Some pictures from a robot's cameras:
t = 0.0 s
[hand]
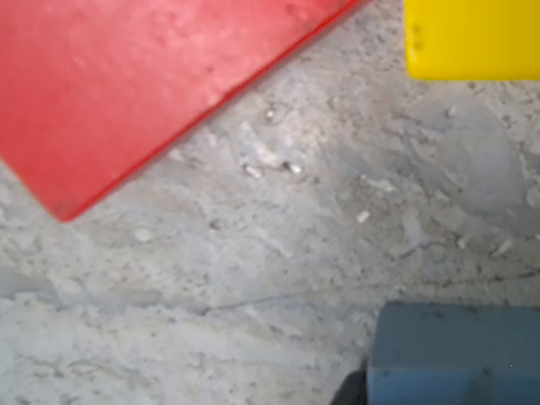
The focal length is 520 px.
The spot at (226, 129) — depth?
0.09m.
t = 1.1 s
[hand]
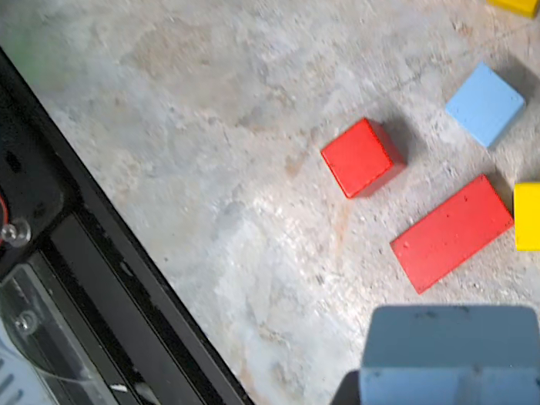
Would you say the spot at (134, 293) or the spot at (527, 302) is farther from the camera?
The spot at (134, 293).
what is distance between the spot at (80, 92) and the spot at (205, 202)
0.11m.
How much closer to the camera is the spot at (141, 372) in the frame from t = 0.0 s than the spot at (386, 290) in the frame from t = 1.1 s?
0.18m.
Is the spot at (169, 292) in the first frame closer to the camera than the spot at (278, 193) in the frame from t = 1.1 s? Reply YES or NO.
YES.
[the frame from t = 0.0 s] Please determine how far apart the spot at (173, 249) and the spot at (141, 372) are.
0.03m.
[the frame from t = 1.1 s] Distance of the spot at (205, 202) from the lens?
0.35m.
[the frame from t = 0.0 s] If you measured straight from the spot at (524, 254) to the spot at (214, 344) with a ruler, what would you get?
0.06m.
